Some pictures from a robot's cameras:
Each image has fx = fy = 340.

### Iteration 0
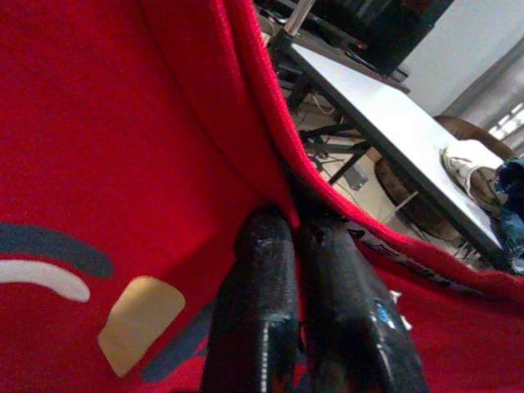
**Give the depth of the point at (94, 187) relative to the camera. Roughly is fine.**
Somewhere near 92 mm.


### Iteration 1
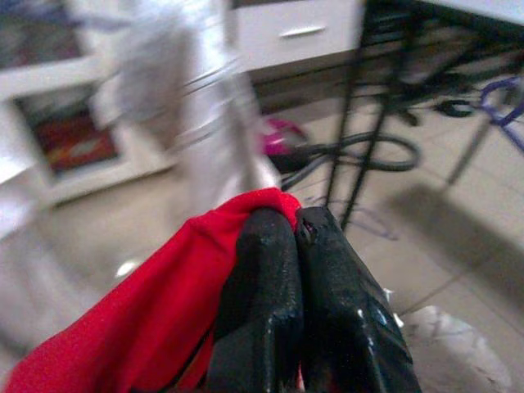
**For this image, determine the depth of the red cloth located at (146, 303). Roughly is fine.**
Depth: 97 mm.

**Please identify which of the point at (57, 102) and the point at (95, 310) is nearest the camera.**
The point at (95, 310) is in front.

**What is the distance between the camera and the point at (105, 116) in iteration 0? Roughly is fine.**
79 mm.


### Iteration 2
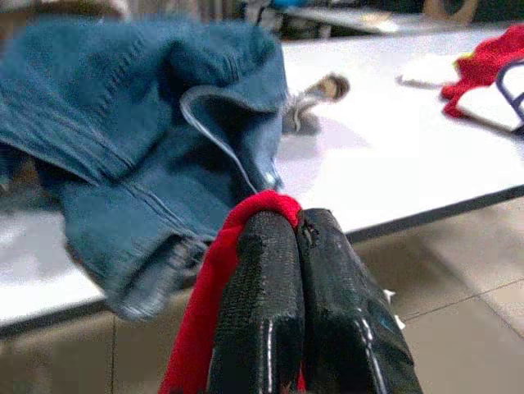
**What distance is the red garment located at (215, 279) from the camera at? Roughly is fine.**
Its depth is about 92 mm.


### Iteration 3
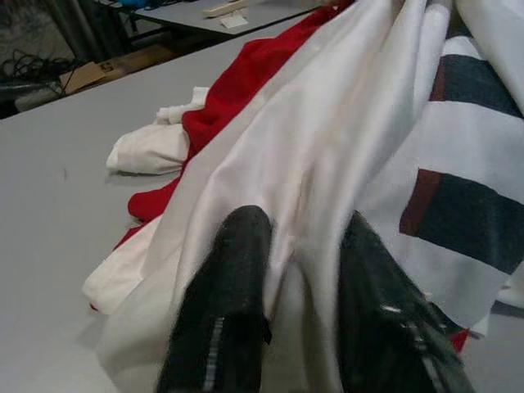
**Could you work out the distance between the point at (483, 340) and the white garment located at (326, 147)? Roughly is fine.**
Somewhere around 128 mm.

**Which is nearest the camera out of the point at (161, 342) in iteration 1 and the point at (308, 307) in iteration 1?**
It looks like the point at (308, 307) in iteration 1 is nearer.

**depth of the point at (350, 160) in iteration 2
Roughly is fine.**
Around 332 mm.

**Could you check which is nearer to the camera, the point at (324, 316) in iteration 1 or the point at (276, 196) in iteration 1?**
The point at (324, 316) in iteration 1, by the look of it.

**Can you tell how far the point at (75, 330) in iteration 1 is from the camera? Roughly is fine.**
Roughly 98 mm.

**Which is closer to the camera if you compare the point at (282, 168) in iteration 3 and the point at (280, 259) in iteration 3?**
The point at (280, 259) in iteration 3 is the nearer one.

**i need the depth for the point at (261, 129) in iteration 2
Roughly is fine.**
I'd say 267 mm.

